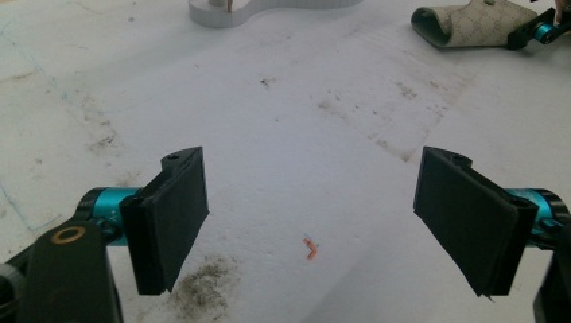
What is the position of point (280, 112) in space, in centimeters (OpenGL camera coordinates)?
(-0.4, 3.6, -21.2)

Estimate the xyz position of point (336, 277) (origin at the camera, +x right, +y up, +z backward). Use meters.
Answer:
(0.024, -0.055, -0.139)

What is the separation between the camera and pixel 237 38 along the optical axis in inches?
10.71

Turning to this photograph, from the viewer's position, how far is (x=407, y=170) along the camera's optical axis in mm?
186

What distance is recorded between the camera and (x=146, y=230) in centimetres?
6.9

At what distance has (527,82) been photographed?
10.70 inches

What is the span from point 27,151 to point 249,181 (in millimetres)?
130

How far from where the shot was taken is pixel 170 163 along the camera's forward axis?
9.0 centimetres

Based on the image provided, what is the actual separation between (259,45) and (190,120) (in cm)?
11.4

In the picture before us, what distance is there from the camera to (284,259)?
5.60 inches

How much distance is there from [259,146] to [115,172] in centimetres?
8.4

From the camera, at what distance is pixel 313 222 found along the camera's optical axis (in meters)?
0.16

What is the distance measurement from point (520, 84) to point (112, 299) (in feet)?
1.13

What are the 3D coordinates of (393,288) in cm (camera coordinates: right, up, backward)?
(5.1, -6.1, -13.8)

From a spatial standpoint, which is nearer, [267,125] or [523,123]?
[267,125]

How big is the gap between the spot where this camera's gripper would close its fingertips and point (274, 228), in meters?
0.05

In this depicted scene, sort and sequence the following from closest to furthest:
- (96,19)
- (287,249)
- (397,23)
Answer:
(287,249)
(96,19)
(397,23)

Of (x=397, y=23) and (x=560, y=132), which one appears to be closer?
(x=560, y=132)

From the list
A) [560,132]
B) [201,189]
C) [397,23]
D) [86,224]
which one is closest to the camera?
[86,224]

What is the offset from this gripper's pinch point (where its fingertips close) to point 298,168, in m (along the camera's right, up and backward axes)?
(-0.002, 0.003, -0.066)

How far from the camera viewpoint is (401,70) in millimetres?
264

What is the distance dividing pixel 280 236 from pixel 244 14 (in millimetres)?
235

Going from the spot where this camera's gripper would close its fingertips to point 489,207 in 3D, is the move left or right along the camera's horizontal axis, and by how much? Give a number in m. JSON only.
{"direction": "right", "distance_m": 0.041}

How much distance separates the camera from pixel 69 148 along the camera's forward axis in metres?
0.17

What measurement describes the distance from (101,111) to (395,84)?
226 millimetres

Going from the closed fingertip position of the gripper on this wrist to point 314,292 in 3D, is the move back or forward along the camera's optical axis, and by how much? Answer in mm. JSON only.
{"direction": "forward", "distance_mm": 20}

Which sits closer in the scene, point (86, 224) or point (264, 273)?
point (86, 224)
